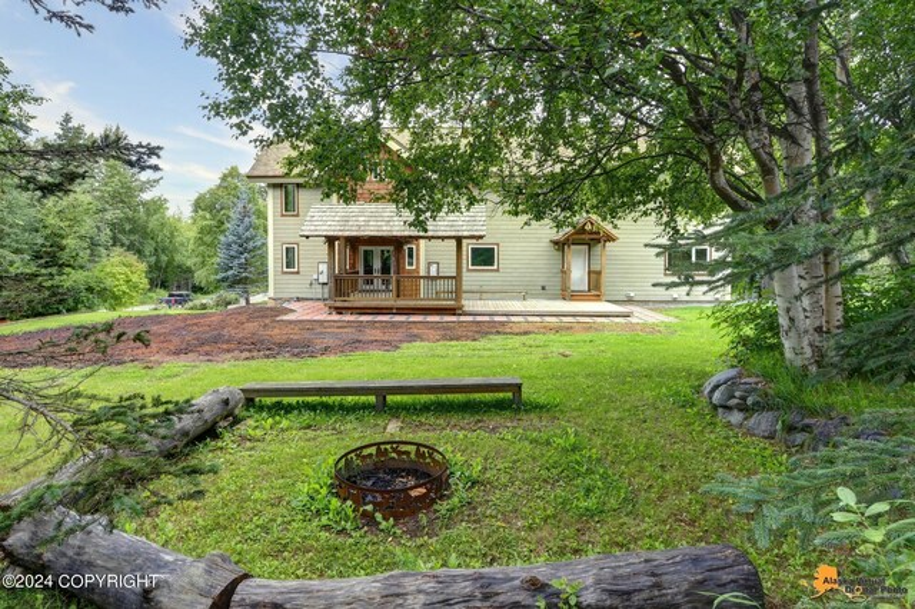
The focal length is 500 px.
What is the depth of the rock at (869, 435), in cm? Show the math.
Endpoints: (856, 434), (887, 436)
Actual size ~ 25.4 cm
Size in pixels = sqrt((887 - 856)**2 + (436 - 434)**2) = 31 px
Depth = focal length * actual size / size in pixels = 500 * 25.4 / 31 = 409.7 cm
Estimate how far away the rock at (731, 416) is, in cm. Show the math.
Endpoints: (716, 412), (744, 421)
Actual size ~ 34.7 cm
Size in pixels = sqrt((744 - 716)**2 + (421 - 412)**2) = 29 px
Depth = focal length * actual size / size in pixels = 500 * 34.7 / 29 = 598.3 cm
